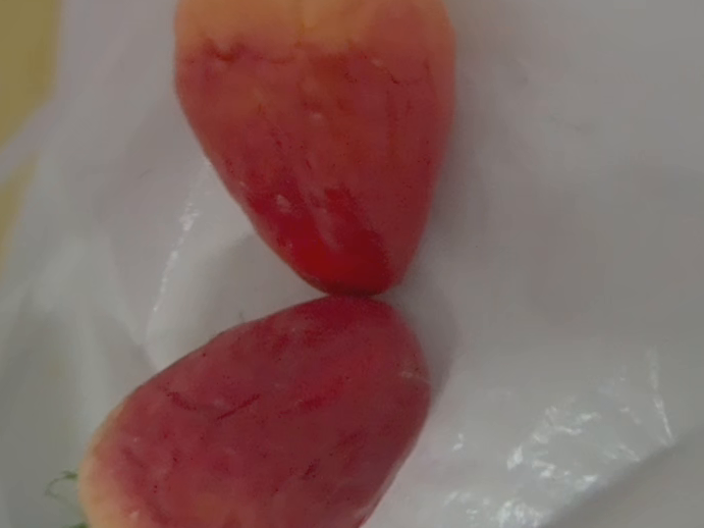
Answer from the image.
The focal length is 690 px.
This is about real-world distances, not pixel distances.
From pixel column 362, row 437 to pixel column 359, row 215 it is 4.1 cm.
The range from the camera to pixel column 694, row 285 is 13.5 cm.
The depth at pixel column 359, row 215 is 14.0 cm.
